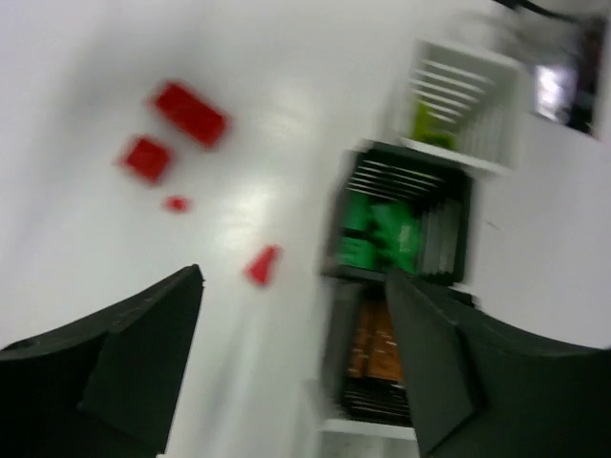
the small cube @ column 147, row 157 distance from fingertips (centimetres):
22
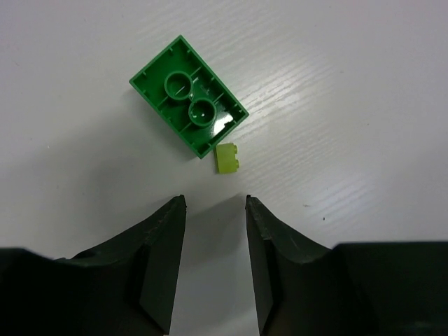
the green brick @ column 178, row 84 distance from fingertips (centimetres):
6
